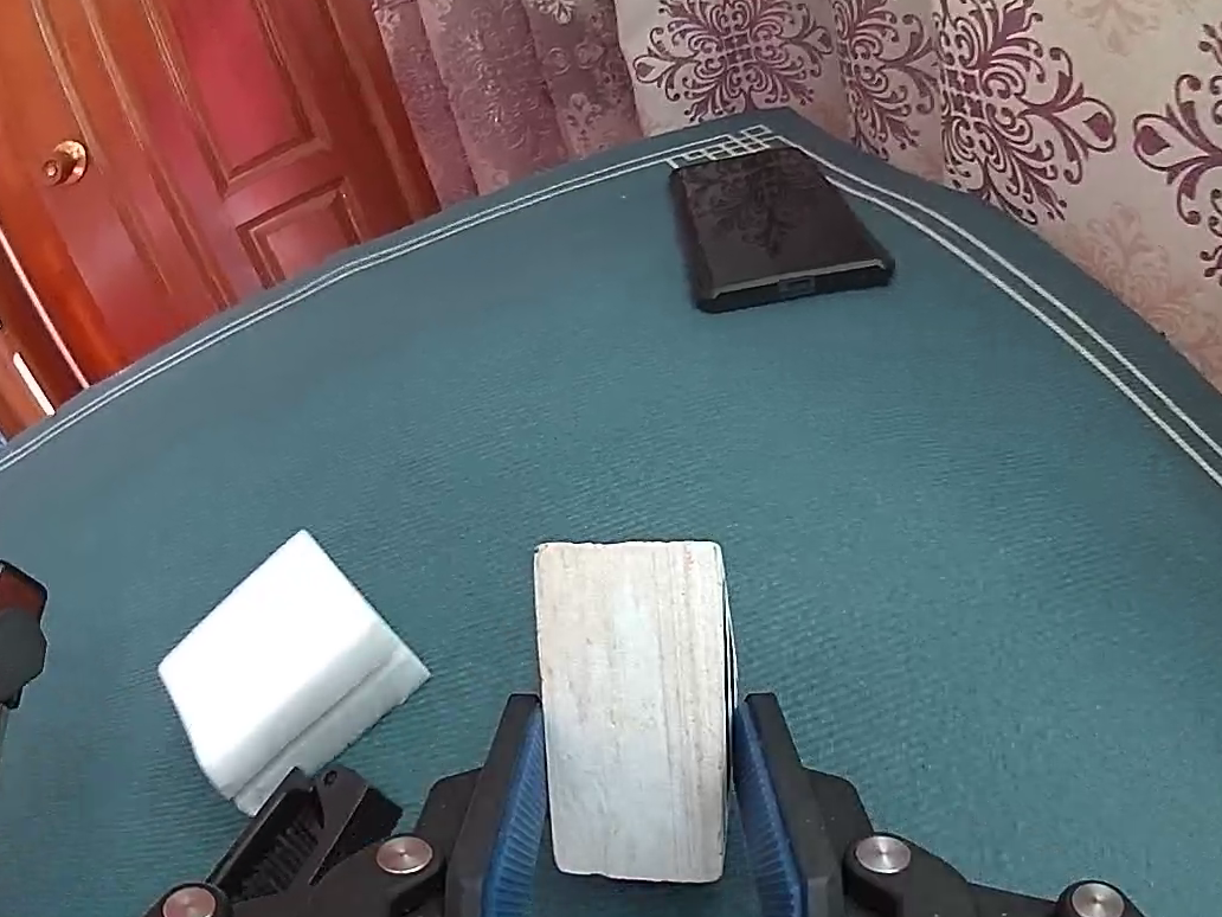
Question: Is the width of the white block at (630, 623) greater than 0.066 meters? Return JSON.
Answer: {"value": false}

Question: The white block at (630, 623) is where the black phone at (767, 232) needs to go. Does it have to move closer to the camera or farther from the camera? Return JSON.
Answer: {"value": "closer"}

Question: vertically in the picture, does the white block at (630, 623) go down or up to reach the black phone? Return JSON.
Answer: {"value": "up"}

